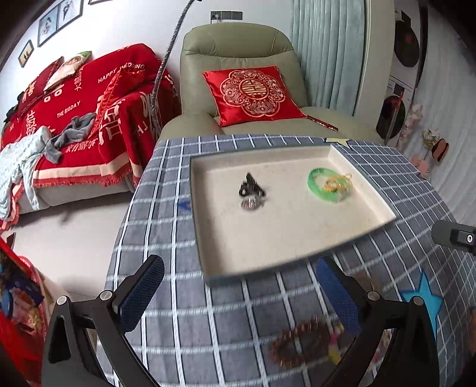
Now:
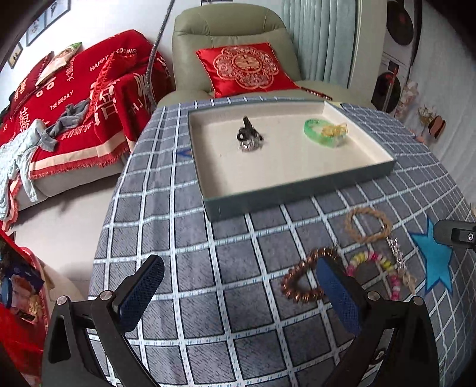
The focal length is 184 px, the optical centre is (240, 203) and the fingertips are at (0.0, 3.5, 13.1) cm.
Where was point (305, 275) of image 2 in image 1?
[292, 341]
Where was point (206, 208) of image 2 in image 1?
[206, 281]
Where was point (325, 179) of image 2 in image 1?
[322, 251]
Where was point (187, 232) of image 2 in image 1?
[188, 297]
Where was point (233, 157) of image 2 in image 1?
[234, 216]
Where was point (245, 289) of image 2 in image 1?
[238, 351]
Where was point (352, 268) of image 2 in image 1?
[336, 335]
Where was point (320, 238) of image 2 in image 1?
[310, 307]
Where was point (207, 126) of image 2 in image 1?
[209, 173]
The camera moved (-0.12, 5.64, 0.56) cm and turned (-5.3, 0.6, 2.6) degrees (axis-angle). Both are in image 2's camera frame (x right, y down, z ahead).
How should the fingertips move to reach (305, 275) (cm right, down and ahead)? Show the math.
In image 1: (292, 341)
Lens distortion: too large to triangulate
Depth ≈ 14.4 cm
Right of the camera ≈ 5.7 cm
Down from the camera ≈ 6.3 cm
From the fingertips = (right, down, depth) − fingertips = (5.7, 6.3, 14.4) − (0.0, 3.5, 13.1) = (5.7, 2.8, 1.3) cm
Would the fingertips close on that exact spot? no
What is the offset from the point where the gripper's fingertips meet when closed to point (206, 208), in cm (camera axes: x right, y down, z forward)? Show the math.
In image 1: (206, 281)
Lens distortion: too large to triangulate
Depth ≈ 16.1 cm
Right of the camera = (x − centre x) × depth / focal length = (206 − 240) × 16.1 / 184 = -3.0 cm
Down from the camera = (y − centre y) × depth / focal length = (208 − 203) × 16.1 / 184 = 0.4 cm
From the fingertips = (right, down, depth) − fingertips = (-3.0, 0.4, 16.1) − (0.0, 3.5, 13.1) = (-3.0, -3.1, 3.0) cm
Would the fingertips close on that exact spot? no
